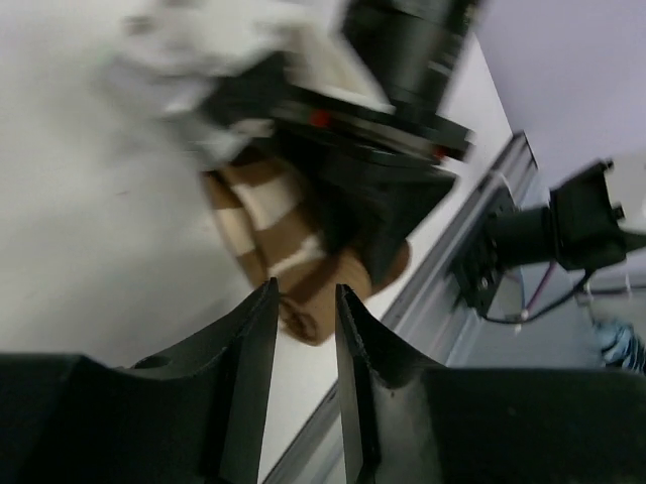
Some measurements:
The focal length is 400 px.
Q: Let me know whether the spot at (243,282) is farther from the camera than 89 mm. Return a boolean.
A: True
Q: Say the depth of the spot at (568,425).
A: 30 mm.
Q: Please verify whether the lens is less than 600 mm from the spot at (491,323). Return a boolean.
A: True
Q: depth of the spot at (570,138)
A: 610 mm.
